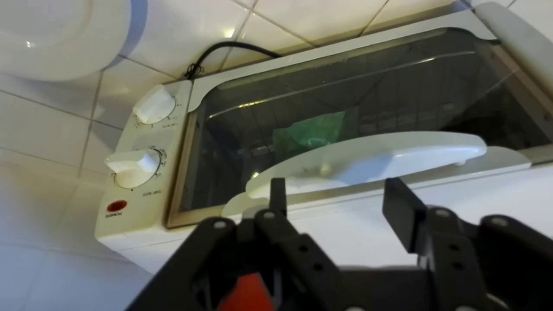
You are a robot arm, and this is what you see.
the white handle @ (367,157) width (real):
3cm
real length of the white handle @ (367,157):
14cm
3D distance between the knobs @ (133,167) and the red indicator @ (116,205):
3cm
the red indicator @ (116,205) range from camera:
24cm
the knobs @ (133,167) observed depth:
25cm
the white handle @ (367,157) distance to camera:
18cm
